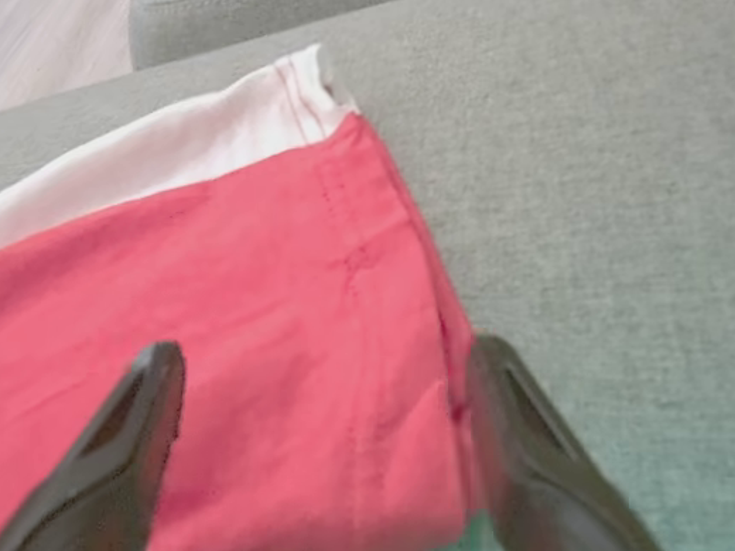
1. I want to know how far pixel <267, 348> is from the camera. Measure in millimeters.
~148 mm
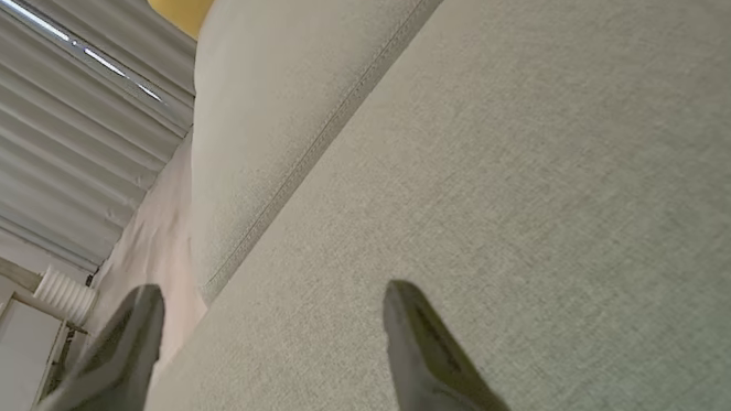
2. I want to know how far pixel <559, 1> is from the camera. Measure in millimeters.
~283 mm
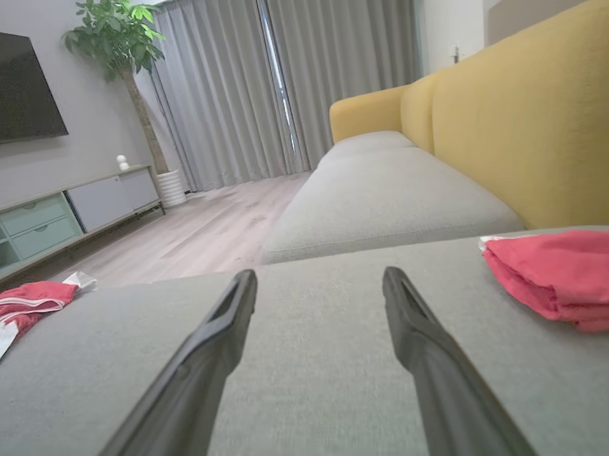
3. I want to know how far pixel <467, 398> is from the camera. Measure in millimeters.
~60 mm
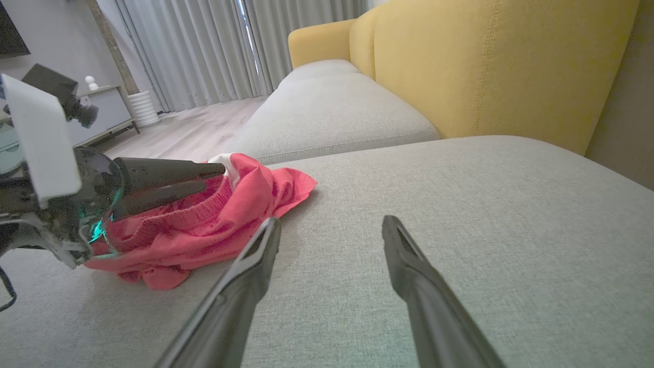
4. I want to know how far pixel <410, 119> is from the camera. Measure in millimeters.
~628 mm
